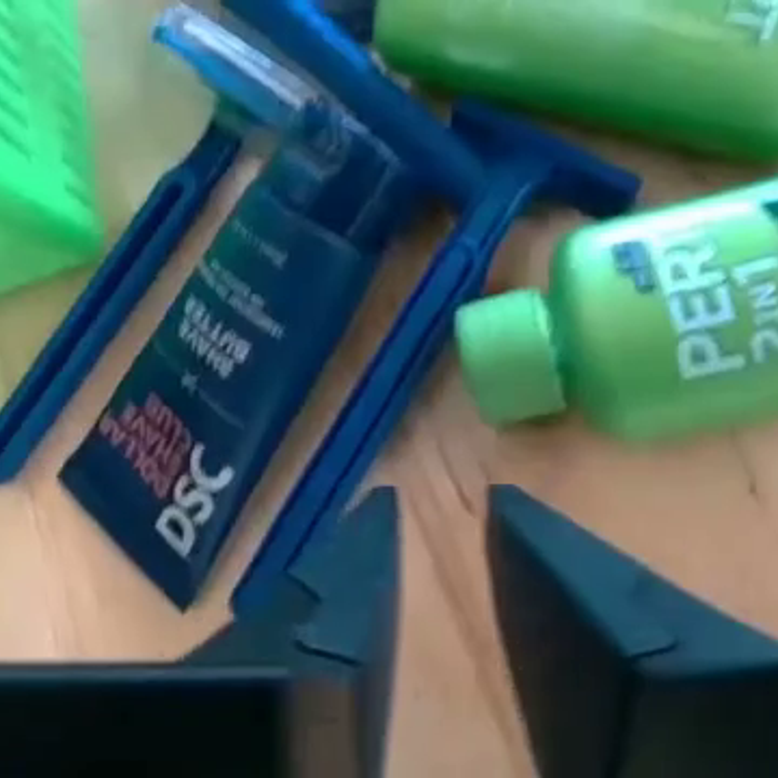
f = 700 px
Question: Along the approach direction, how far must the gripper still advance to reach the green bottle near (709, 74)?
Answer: 1.2 inches along the approach axis.

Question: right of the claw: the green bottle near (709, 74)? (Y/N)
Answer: Y

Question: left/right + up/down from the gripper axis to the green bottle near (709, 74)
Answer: It's 1.7 inches to the right and 2.5 inches up.

